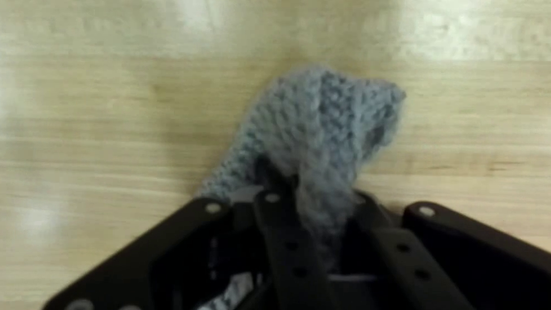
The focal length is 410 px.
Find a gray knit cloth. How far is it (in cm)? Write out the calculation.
Position in the image: (311, 128)
Edges: (249, 113), (357, 174)
Size in pixels = sqrt((357 - 249)^2 + (174 - 113)^2) = 124 px
Actual size: about 4.3 cm
Depth = focal length * actual size / size in pixels = 410 * 4.3 / 124 = 14.2 cm
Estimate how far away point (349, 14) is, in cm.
14.2
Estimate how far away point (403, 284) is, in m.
0.084
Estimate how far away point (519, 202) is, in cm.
17.3
